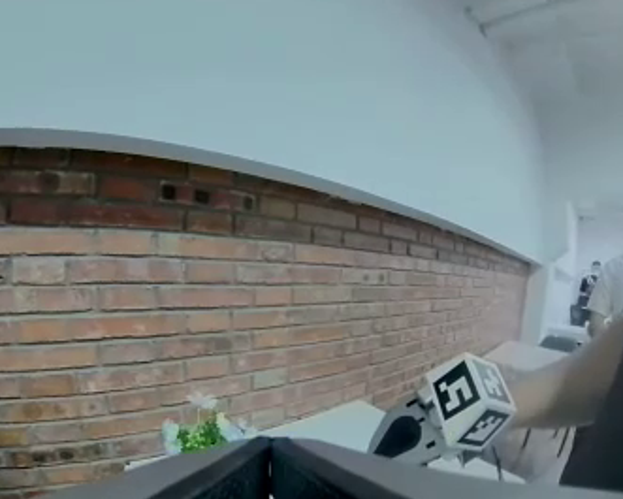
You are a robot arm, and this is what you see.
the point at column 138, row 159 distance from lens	0.533 m
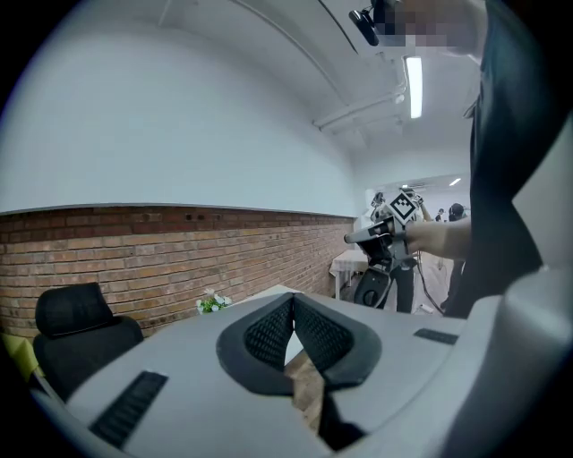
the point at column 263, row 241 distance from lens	1.131 m
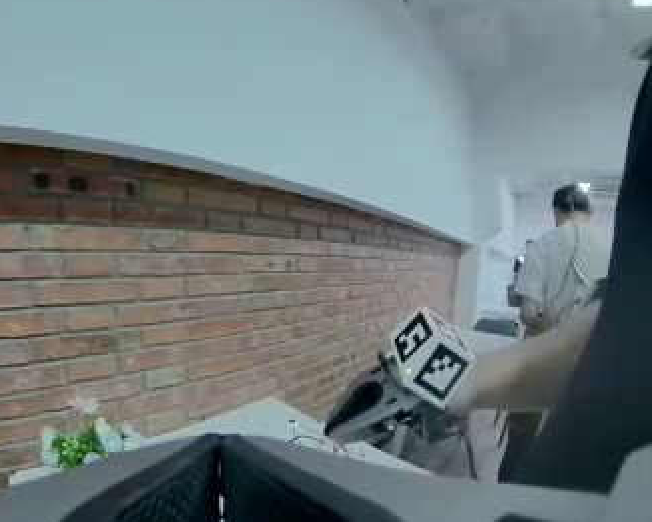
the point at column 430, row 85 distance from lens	1.860 m
